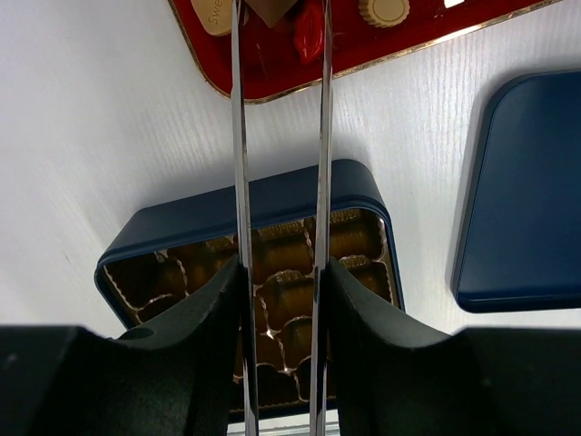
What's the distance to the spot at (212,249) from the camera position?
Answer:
approximately 26.8 cm
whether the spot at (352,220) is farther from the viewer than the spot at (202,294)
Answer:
yes
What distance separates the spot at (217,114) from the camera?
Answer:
approximately 22.2 cm
